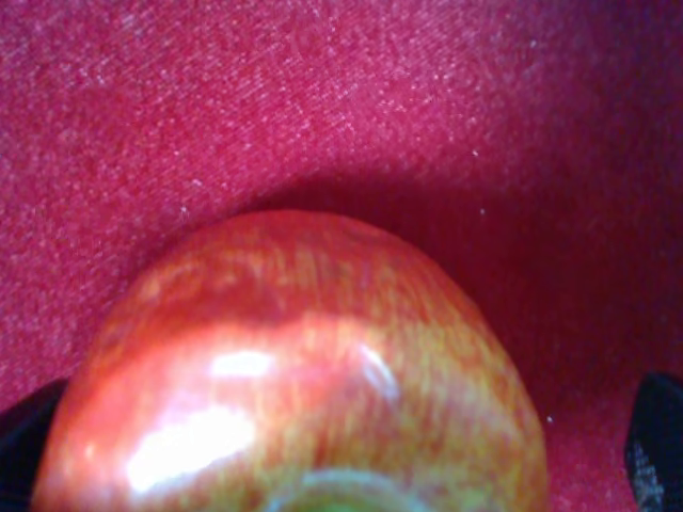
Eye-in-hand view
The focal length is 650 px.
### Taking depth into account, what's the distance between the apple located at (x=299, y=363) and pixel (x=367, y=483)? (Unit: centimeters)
1.6 cm

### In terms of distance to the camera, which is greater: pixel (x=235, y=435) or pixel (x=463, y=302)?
Pixel (x=463, y=302)

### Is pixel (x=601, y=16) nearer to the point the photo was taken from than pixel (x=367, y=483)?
No

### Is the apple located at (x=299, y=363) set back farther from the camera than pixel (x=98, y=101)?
No

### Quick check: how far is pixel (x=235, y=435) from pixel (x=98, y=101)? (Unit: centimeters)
8.1 cm

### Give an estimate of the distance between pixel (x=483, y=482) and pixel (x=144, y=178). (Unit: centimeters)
8.8 cm

